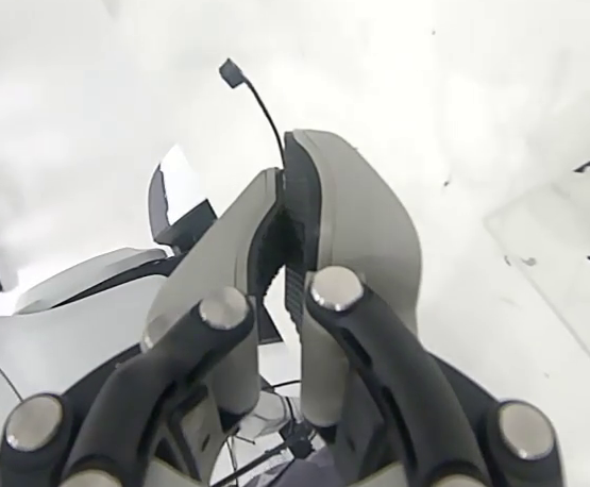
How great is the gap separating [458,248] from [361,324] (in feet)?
0.525

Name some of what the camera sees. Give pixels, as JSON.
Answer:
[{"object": "unthreaded zip tie", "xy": [264, 112]}]

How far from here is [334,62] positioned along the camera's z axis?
0.762 ft

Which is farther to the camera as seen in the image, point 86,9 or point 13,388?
point 86,9

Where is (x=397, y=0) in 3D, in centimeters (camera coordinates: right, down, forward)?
(4.3, -9.7, 19.6)

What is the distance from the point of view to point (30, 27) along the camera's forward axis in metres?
2.054

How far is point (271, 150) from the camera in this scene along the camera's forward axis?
29.1 cm

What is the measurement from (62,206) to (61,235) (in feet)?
0.717

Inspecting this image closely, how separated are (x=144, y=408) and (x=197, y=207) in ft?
2.950

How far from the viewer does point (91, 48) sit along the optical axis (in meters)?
1.746

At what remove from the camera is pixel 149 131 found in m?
1.695

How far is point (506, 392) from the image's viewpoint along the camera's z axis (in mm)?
249

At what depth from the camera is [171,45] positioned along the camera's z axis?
1.042ft

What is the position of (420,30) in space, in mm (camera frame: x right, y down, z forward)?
(52, -84, 195)

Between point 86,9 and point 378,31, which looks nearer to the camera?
point 378,31

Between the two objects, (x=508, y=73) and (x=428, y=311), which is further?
(x=428, y=311)

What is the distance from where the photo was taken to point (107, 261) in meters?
0.594

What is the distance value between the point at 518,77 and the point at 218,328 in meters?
0.151
